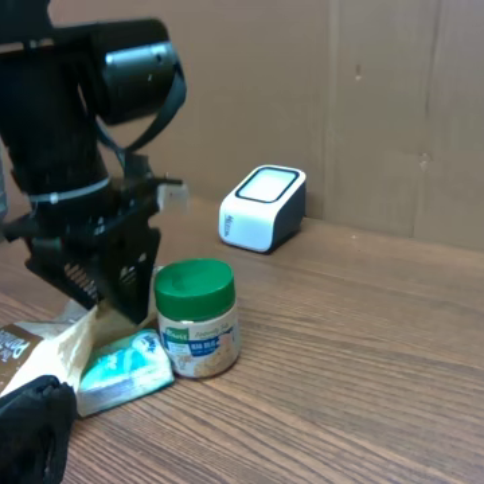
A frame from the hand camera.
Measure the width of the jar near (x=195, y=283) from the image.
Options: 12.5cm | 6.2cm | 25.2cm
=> 6.2cm
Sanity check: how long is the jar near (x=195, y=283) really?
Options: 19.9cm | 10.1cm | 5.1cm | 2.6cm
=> 10.1cm
